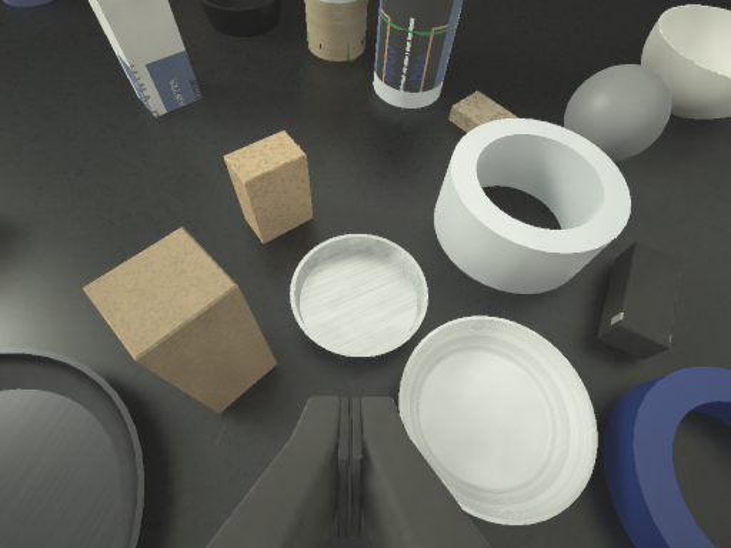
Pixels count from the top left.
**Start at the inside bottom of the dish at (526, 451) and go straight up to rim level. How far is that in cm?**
1.9

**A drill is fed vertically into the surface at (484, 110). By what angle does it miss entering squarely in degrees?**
0

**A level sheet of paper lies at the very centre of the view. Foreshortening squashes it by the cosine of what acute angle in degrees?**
30

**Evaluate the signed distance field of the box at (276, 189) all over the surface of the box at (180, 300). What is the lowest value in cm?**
5.5

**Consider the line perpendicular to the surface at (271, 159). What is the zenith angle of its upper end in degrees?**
1

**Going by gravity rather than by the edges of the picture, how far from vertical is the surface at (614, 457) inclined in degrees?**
0

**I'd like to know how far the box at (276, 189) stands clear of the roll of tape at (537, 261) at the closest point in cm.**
8.4

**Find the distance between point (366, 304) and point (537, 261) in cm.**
9.9

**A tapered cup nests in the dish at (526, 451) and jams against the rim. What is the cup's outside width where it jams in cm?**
9.1

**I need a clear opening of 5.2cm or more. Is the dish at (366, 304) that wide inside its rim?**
Yes.

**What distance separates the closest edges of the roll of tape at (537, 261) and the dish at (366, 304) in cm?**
3.0

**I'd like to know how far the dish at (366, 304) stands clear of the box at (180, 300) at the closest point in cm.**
2.0

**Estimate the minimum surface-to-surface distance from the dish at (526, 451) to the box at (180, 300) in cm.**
6.6

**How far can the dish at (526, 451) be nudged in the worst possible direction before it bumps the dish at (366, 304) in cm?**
0.9

